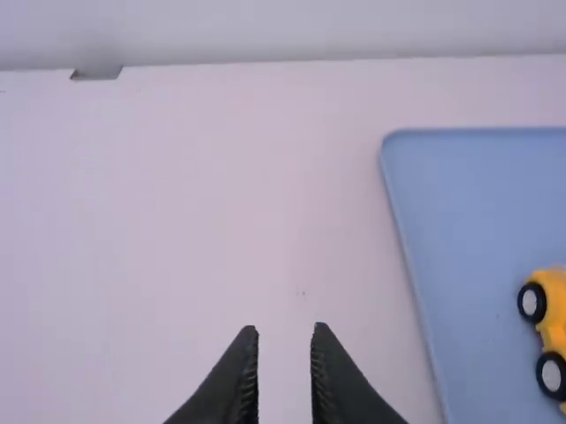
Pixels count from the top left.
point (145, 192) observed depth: 0.33 m
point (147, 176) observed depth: 0.35 m
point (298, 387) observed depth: 0.22 m
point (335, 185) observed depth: 0.33 m
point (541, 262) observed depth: 0.27 m
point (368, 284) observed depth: 0.27 m
